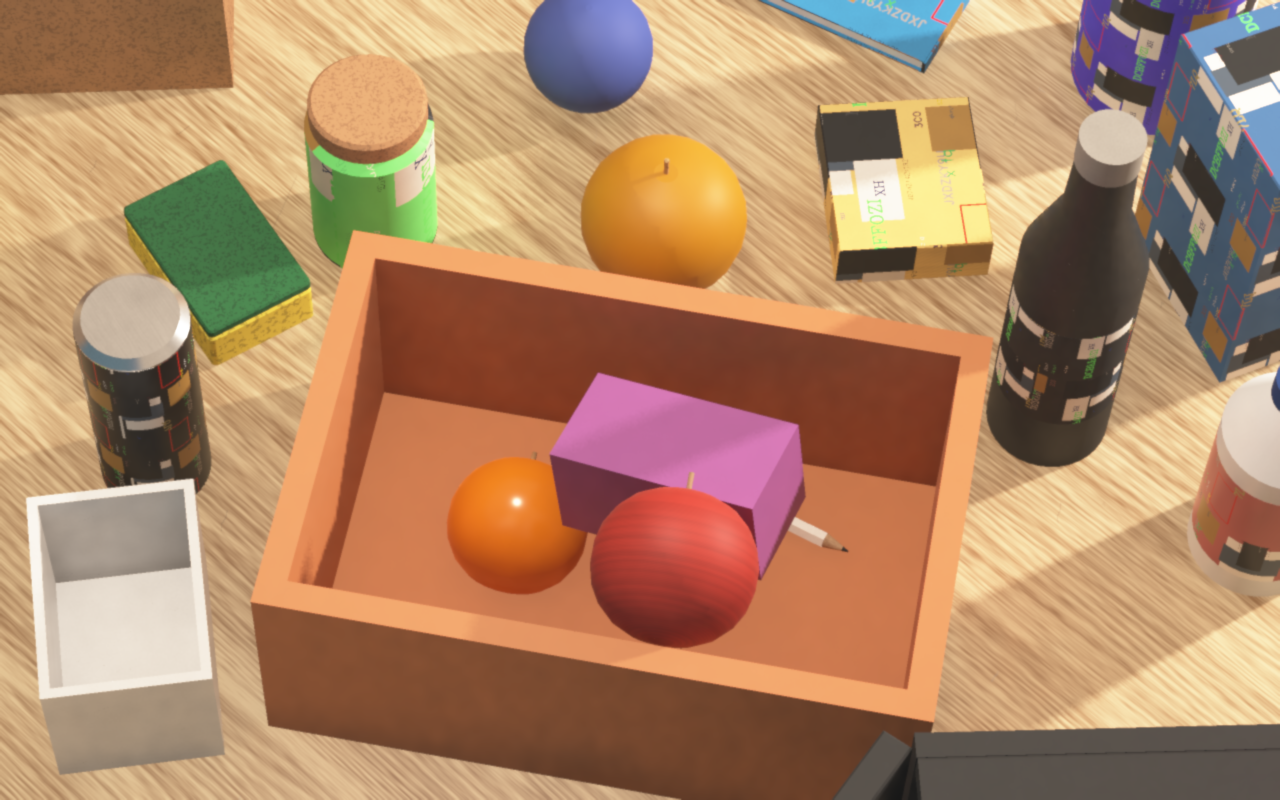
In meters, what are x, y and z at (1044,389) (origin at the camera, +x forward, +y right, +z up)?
(1.647, 0.191, 0.005)

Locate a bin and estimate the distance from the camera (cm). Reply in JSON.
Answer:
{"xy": [124, 627], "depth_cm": 164.1}

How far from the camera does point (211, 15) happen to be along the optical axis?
5.774 ft

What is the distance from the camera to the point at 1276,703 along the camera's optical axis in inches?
64.52

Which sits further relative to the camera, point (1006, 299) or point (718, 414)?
point (1006, 299)

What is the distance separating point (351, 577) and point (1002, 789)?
1.284ft

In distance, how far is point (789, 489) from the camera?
1.584 m

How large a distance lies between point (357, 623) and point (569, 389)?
0.212 meters

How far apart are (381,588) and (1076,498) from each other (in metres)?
0.339

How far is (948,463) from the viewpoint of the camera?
5.129 ft

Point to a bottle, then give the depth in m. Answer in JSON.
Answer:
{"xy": [1073, 303], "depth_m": 1.585}

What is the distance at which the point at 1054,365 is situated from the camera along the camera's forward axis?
162.8 cm

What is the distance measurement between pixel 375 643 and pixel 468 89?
0.394 meters

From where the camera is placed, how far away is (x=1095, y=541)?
168.3 centimetres

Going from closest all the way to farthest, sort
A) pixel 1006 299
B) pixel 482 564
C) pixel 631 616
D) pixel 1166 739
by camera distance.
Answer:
1. pixel 1166 739
2. pixel 631 616
3. pixel 482 564
4. pixel 1006 299

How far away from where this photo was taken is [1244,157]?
5.302ft

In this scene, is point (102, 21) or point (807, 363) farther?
point (102, 21)

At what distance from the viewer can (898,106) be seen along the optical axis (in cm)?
178.1

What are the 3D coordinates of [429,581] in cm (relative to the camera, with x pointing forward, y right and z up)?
(165.8, -10.0, -8.6)
